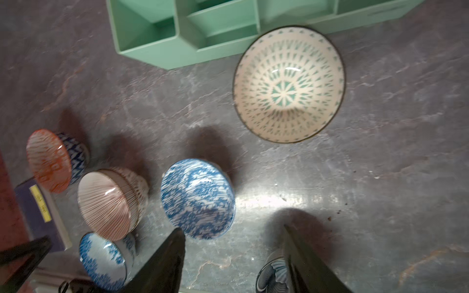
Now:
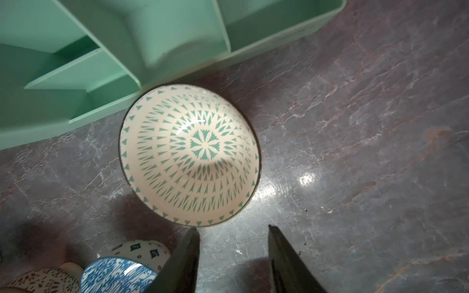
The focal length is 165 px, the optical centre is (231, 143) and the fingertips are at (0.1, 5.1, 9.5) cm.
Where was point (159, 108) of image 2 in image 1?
[268, 50]
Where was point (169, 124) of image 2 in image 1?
[263, 69]
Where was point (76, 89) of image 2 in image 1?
[203, 32]
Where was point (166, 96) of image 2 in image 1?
[280, 38]
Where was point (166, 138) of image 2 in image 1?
[257, 80]
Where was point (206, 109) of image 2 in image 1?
[296, 61]
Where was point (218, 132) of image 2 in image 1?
[298, 84]
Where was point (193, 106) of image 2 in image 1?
[287, 57]
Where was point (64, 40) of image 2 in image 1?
out of view
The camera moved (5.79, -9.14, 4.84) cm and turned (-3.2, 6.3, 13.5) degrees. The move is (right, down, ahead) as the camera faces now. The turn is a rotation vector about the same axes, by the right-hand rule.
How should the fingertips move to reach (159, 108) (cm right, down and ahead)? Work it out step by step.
In image 1: (268, 50)
Lens distortion: small, but non-square pixels can throw off triangulation
Depth by eye ≈ 14.3 cm
Right of the camera = (x − centre x) × depth ÷ focal length = (159 − 231) × 14.3 ÷ 165 = -6.2 cm
Down from the camera = (y − centre y) × depth ÷ focal length = (108 − 143) × 14.3 ÷ 165 = -3.0 cm
Offset = (right, down, depth) − fingertips = (-6.2, -3.0, 14.3) − (0.1, 5.1, 9.5) = (-6.3, -8.1, 4.8) cm
Would the fingertips close on that exact spot? no
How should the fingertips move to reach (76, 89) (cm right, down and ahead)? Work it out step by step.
In image 1: (203, 32)
Lens distortion: small
With the camera's turn undone = (203, 32) rotated by (3.2, -6.3, -13.5) degrees = (154, 27)
Parallax in x = 154 − 76 = 78 px
Pixels from centre = 154 − 231 = -77 px
Depth = (focal length × move right − pixels from centre × move ahead) ÷ parallax = (165 × 5.79 − (-77) × 4.84) ÷ 78 = (955.35 − (-372.68)) ÷ 78 = 1328.03 ÷ 78 = 17.0 cm
Right of the camera ≈ -16.0 cm
Down from the camera ≈ -5.3 cm
Offset = (right, down, depth) − fingertips = (-16.0, -5.3, 17.0) − (0.1, 5.1, 9.5) = (-16.1, -10.4, 7.5) cm
Would the fingertips close on that exact spot? no
